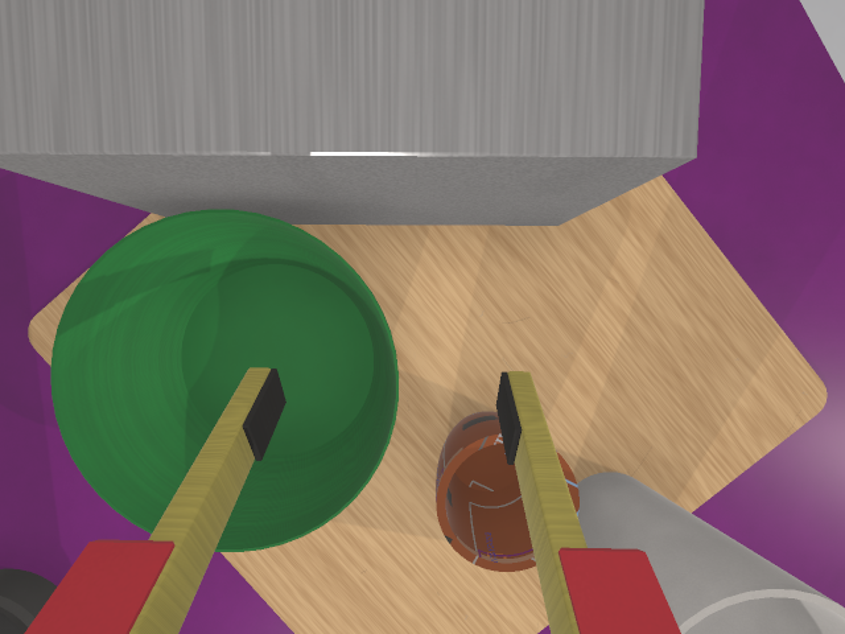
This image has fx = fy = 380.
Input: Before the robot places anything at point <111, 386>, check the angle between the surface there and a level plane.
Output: 76 degrees
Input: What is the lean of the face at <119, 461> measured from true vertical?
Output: 10 degrees
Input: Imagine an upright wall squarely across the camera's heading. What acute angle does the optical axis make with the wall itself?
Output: 4 degrees
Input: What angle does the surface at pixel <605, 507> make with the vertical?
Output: 7 degrees
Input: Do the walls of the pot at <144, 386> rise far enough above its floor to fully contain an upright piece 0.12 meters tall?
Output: No
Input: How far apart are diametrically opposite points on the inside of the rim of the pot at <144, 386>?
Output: 0.15 meters
